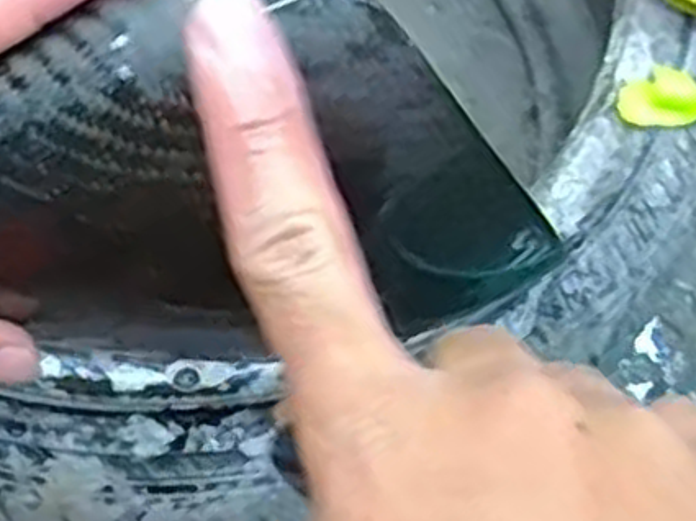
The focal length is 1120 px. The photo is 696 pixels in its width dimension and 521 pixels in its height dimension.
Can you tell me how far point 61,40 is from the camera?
216 millimetres

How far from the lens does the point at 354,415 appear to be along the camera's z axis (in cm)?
18.5

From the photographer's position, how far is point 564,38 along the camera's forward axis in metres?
0.788

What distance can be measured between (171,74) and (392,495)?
90 mm

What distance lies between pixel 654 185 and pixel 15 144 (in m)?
0.355

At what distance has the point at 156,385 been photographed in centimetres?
47.0

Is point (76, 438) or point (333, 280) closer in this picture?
point (333, 280)

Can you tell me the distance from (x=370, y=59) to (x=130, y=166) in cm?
5.2

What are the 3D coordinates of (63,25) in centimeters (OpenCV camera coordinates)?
(-5.6, -4.6, 21.6)

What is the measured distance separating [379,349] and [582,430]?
0.120 feet

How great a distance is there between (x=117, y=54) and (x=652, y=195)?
34.6 centimetres

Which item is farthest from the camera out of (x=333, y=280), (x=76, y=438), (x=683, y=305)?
(x=683, y=305)

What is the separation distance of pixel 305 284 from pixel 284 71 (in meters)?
0.039

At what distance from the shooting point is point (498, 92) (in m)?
0.784

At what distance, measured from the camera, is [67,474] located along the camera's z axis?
0.455 metres

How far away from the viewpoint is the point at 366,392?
18.7cm

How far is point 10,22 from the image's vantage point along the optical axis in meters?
0.214

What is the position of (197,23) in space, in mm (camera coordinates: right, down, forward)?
(-27, -42, 200)

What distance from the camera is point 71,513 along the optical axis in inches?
18.22

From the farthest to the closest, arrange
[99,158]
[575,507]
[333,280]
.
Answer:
1. [99,158]
2. [333,280]
3. [575,507]

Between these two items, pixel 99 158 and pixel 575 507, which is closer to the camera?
pixel 575 507

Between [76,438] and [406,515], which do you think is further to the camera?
[76,438]

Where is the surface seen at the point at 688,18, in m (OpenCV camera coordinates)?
(0.162, -0.115, 0.538)
